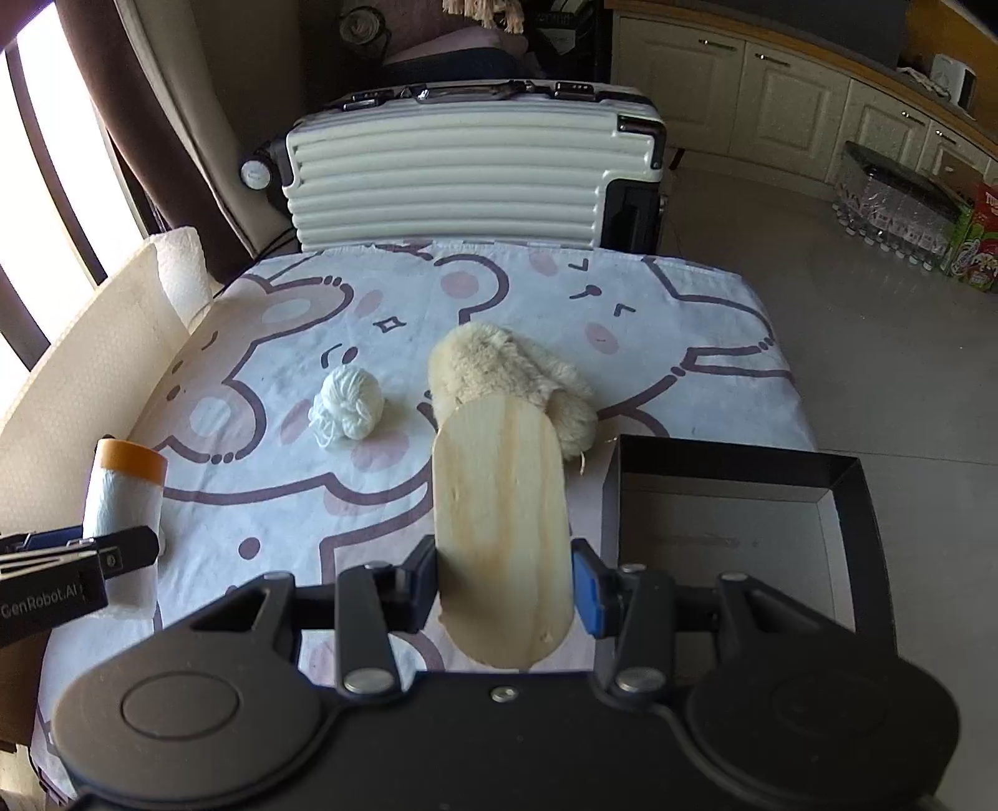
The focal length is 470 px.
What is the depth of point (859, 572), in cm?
25.8
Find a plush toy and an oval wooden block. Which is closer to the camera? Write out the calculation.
Plush toy: at (476, 362), depth ≈ 34.4 cm
Oval wooden block: at (500, 511), depth ≈ 13.4 cm
Depths: 13.4 < 34.4
Answer: oval wooden block
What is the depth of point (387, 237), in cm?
57.4
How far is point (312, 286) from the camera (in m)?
0.54
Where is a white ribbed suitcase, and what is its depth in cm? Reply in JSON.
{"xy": [535, 161], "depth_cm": 47.2}
